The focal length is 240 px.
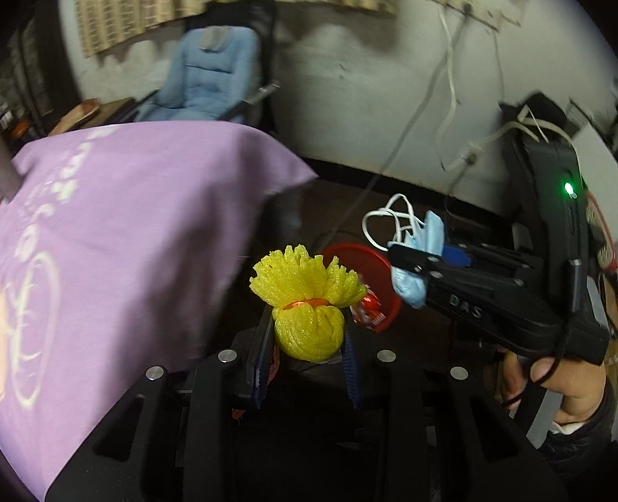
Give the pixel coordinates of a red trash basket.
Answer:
[382, 284]

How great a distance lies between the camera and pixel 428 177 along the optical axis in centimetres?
101.0

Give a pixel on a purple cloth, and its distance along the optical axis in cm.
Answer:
[121,233], 14.6 cm

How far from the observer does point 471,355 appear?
754mm

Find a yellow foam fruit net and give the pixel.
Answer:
[307, 300]

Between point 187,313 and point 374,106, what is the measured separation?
3.105 feet

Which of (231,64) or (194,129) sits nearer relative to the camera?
(194,129)

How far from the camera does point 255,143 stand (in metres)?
0.217

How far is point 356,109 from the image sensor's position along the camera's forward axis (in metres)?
0.835

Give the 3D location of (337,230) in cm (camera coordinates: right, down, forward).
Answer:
(12.3, -9.0, 106.6)

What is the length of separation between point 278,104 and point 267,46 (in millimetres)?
424

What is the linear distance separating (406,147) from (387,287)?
69.4 centimetres

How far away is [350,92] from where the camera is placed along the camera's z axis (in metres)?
0.776

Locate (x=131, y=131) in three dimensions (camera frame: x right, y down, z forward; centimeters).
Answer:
(-21.9, -14.8, 21.4)

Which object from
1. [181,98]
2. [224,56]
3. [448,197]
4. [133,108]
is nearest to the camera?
[224,56]

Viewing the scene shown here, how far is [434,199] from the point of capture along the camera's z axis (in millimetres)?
1106

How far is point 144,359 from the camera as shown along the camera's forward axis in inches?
4.60

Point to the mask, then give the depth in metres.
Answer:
(409, 287), 0.173 metres

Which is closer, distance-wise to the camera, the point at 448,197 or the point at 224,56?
the point at 224,56

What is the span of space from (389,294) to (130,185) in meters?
0.514

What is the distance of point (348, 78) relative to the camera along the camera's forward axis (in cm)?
72.7
